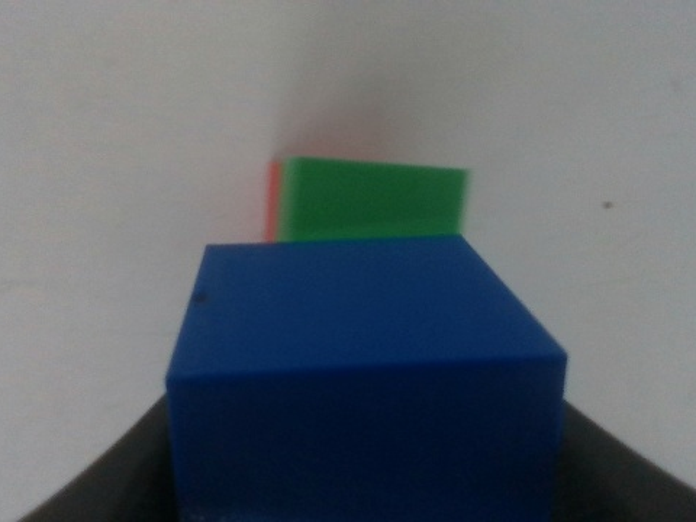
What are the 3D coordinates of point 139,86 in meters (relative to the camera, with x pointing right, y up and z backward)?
(-0.079, 0.066, -0.249)

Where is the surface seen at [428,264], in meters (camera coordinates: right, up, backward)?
(0.018, -0.001, -0.151)

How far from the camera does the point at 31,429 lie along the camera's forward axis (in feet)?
0.86

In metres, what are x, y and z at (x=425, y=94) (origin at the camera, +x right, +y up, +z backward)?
(0.033, 0.071, -0.282)

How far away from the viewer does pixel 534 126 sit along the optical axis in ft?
0.97

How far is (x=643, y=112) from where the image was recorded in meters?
0.31

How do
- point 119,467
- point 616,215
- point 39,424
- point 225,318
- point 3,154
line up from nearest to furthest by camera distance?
point 119,467 → point 225,318 → point 3,154 → point 39,424 → point 616,215

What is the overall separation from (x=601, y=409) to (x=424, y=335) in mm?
239

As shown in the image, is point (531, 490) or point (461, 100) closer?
point (531, 490)

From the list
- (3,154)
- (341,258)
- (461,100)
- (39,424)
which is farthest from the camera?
(461,100)

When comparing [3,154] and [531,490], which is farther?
[3,154]

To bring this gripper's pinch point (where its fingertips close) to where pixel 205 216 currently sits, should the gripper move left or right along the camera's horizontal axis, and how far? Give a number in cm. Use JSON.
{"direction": "left", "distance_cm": 6.0}

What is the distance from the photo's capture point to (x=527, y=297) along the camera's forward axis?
304 millimetres

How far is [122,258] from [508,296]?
0.573 ft

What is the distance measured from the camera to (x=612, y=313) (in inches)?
12.39

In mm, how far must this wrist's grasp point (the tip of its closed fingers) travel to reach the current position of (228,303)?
34

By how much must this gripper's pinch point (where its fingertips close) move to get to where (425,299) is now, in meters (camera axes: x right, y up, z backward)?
(0.013, 0.024, -0.010)

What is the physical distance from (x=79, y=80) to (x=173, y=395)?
18.7 cm

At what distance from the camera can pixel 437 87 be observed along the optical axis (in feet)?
0.93

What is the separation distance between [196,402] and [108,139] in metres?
0.18

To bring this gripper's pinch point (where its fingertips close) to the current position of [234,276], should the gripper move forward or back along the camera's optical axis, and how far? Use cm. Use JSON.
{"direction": "forward", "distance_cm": 2.0}

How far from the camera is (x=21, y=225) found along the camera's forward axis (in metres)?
0.25

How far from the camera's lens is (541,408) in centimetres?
10.0

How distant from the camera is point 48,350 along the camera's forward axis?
0.853 feet

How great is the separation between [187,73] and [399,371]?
19.2 cm

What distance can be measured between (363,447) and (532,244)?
22.1cm

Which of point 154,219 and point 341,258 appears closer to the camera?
point 341,258
